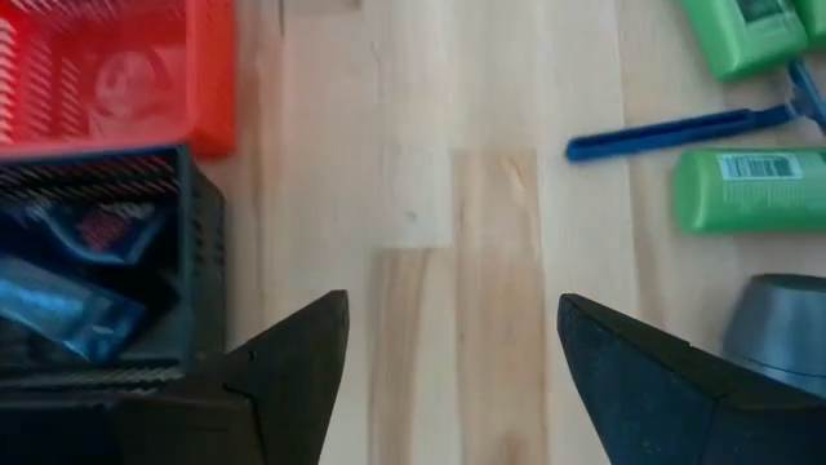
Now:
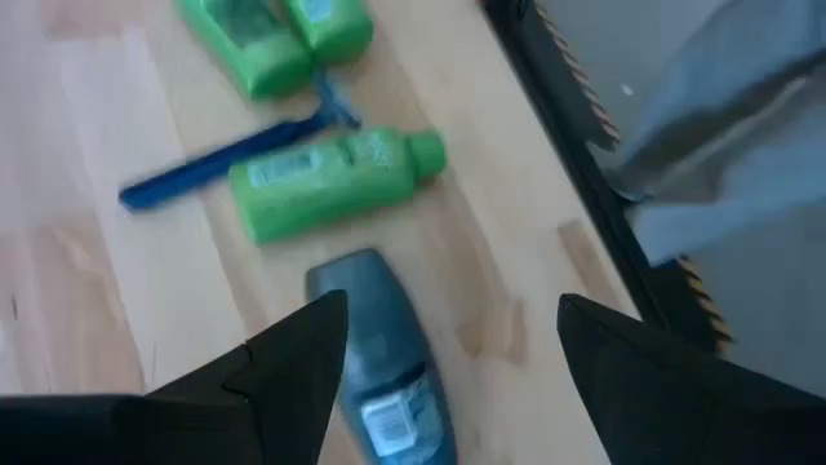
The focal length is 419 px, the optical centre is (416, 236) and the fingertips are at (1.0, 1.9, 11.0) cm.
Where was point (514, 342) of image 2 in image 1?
out of view
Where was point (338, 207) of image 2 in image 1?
[796, 220]
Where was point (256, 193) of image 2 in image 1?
[724, 184]
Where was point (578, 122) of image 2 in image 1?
out of view
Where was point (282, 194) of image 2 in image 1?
[753, 193]
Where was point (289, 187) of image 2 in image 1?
[763, 189]
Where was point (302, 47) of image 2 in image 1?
[804, 30]
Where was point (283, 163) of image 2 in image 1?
[758, 162]
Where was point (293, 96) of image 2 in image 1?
[748, 80]
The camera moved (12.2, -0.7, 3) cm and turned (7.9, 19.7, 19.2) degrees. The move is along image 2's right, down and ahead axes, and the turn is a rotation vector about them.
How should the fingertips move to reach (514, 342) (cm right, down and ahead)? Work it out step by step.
Same point in image 1: out of view, so can't triangulate
Depth ≈ 21.0 cm
Right of the camera = (x − centre x) × depth / focal length = (514 − 416) × 21.0 / 419 = 4.9 cm
Down from the camera = (y − centre y) × depth / focal length = (342 − 236) × 21.0 / 419 = 5.3 cm
From the fingertips = (right, down, depth) − fingertips = (4.9, 5.3, 21.0) − (1.0, 1.9, 11.0) = (3.9, 3.4, 10.0) cm
Between the fingers? no
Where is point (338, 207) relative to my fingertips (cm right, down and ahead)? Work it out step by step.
Same point in image 1: (796, 220)
Lens distortion: small
With the camera's turn undone = (796, 220) rotated by (-7.9, -19.7, -19.2) degrees = (578, 197)
Disparity in x = 578 − 338 = 240 px
Pixels from centre = 578 − 416 = 162 px
Depth = (focal length × move right − pixels from centre × move ahead) / disparity = (419 × 12.2 − 162 × 3) / 240 = (5111.8 − 486) / 240 = 4625.8 / 240 = 19.3 cm
Right of the camera = (x − centre x) × depth / focal length = (338 − 416) × 19.3 / 419 = -3.6 cm
Down from the camera = (y − centre y) × depth / focal length = (207 − 236) × 19.3 / 419 = -1.3 cm
From the fingertips = (right, down, depth) − fingertips = (-3.6, -1.3, 19.3) − (1.0, 1.9, 11.0) = (-4.6, -3.2, 8.3) cm
Between the fingers? no
